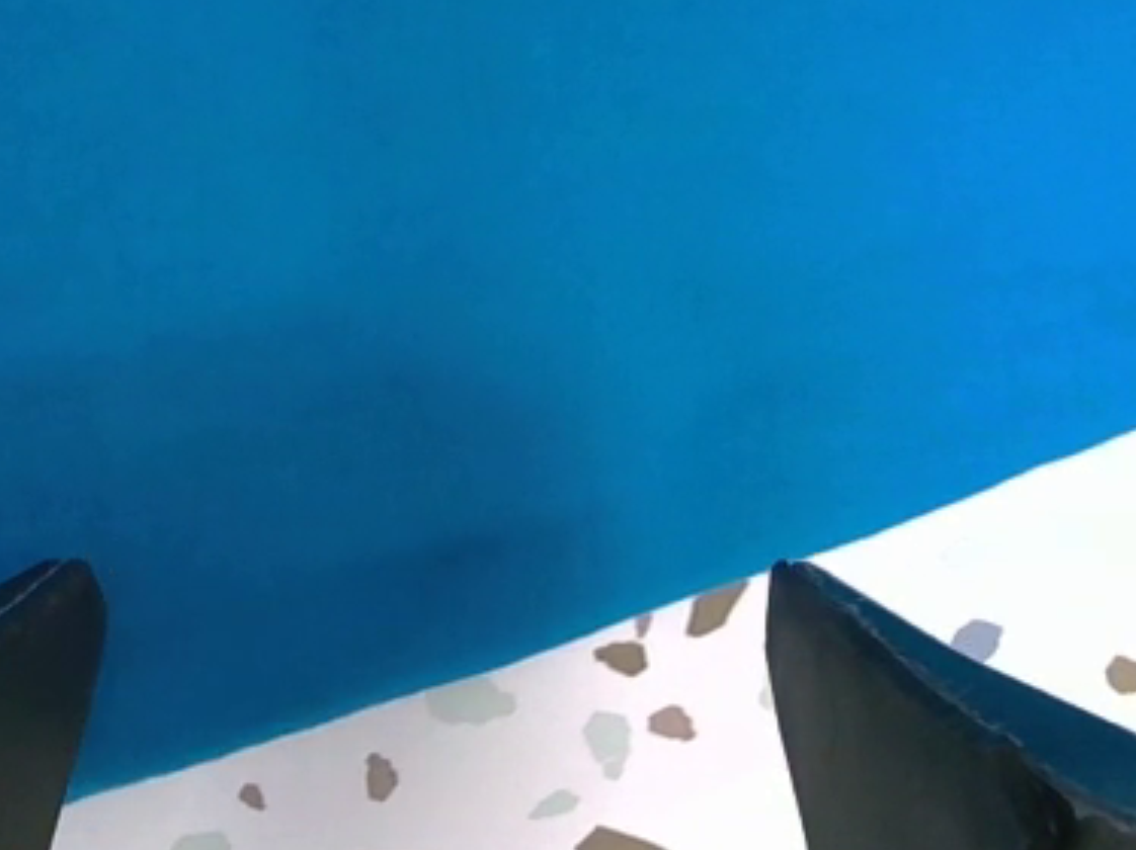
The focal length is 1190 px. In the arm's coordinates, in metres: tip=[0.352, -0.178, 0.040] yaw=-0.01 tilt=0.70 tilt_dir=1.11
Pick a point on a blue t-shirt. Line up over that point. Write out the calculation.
Blue t-shirt: pixel (414, 110)
Where the gripper would land: (369, 520)
Gap right in the picture ≈ 0.006 m
Gap up in the picture ≈ 0.059 m
Picture right, in the arm's axes = (cos(yaw), sin(yaw)) = (cos(-0.01), sin(-0.01)) = (1.000, -0.010)
Picture up, in the arm's axes = (-sin(yaw), cos(yaw)) = (0.010, 1.000)
Move = gap right × picture right + gap up × picture up = 0.006 × (1.000, -0.010) + 0.059 × (0.010, 1.000) = (0.007, 0.059) m
Goal = tip + move = (0.352, -0.178) + (0.007, 0.059) = (0.359, -0.119) m
Length of the move = √(0.007² + 0.059²) = 0.059 m
Lined up before the move (within 0.02 m)? 0.059 ≥ 0.02, so no
